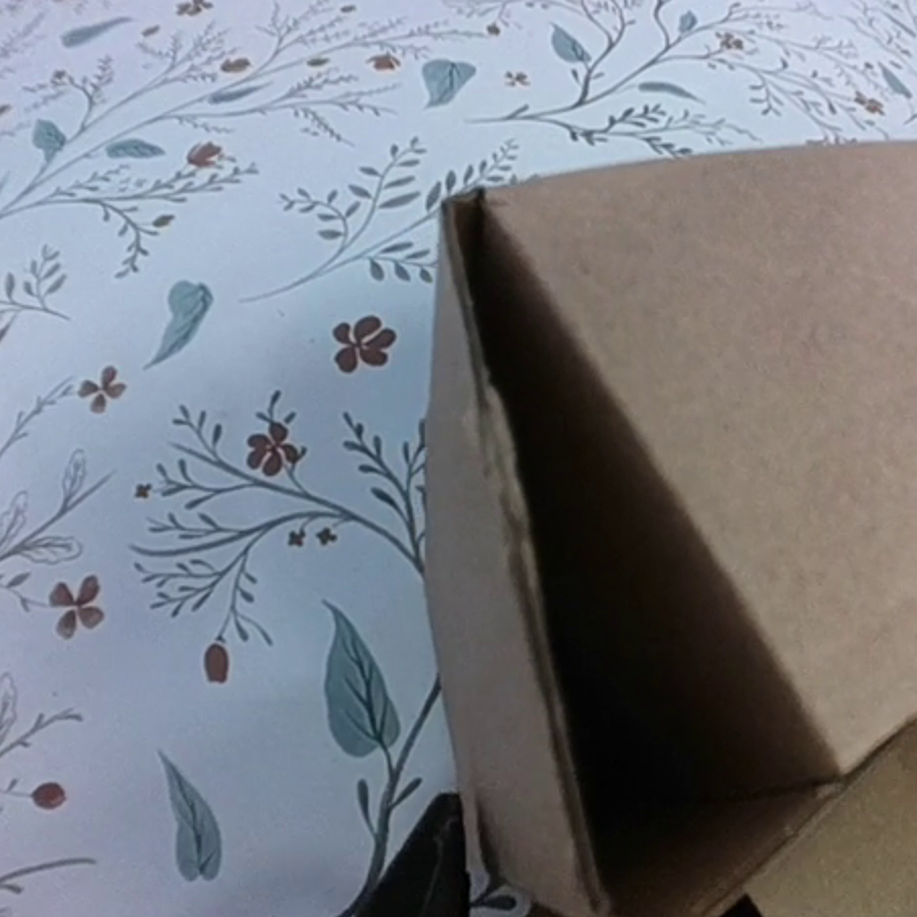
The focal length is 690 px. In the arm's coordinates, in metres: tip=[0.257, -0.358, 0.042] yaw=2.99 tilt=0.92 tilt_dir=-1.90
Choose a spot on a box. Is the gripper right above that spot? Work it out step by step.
Box: at (759, 474)
Going straight down, the gripper lands at: (559, 828)
Gap right in the image ≈ 0.002 m
Gap up in the image ≈ 0.029 m
Image right, in the arm's axes = (cos(yaw), sin(yaw)) = (cos(2.99), sin(2.99)) = (-0.989, 0.151)
Image up, in the arm's axes = (-sin(yaw), cos(yaw)) = (-0.151, -0.989)
Move = gap right · image right + gap up · image up = 0.002 · (-0.989, 0.151) + 0.029 · (-0.151, -0.989) = (-0.006, -0.028) m
Goal = tip + move = (0.257, -0.358) + (-0.006, -0.028) = (0.251, -0.386) m
Length of the move = √((-0.006)² + (-0.028)²) = 0.029 m
Lined up (within 0.02 m)? 0.029 ≥ 0.02, so no
